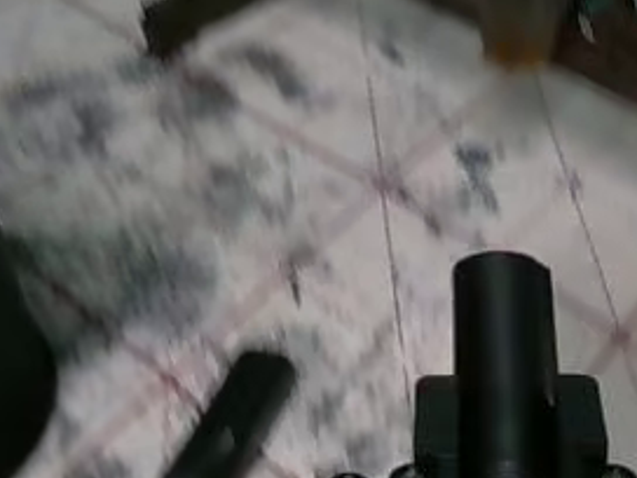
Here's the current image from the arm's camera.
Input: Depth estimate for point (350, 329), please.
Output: 29.6 centimetres from the camera.
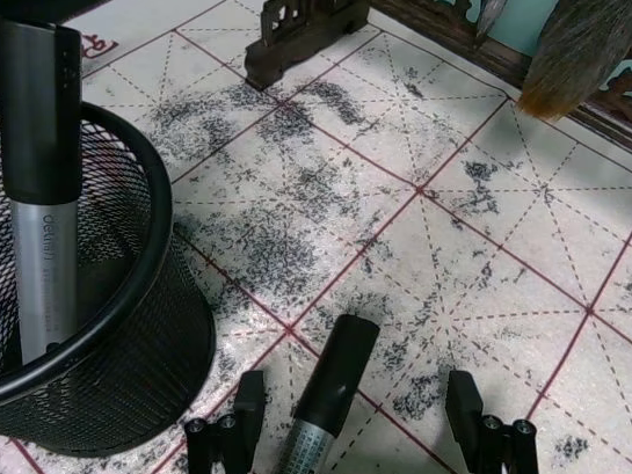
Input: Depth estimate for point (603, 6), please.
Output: 14.2 centimetres from the camera.
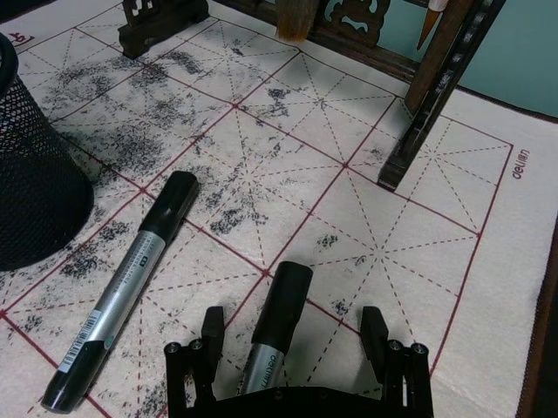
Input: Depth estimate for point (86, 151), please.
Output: 24.0 centimetres from the camera.
